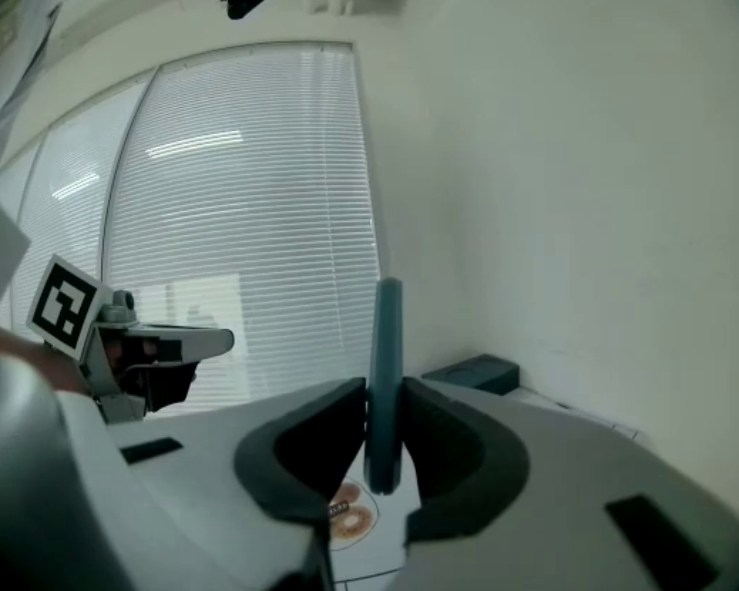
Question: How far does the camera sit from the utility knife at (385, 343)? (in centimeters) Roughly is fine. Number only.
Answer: 11

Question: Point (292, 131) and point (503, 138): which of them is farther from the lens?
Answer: point (292, 131)

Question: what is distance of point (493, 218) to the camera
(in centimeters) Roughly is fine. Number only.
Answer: 52

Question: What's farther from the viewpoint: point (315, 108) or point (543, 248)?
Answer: point (315, 108)

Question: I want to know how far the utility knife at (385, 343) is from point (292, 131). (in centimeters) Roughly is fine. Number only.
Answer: 89

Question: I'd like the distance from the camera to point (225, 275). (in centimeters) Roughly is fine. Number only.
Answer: 63

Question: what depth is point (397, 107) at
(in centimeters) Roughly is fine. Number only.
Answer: 69

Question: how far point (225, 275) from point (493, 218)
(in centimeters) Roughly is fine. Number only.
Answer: 83

